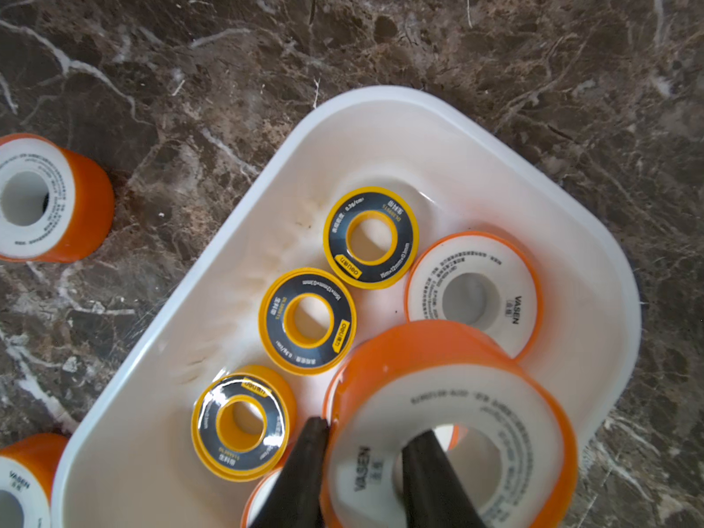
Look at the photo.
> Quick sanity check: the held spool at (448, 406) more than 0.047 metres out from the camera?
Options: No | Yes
Yes
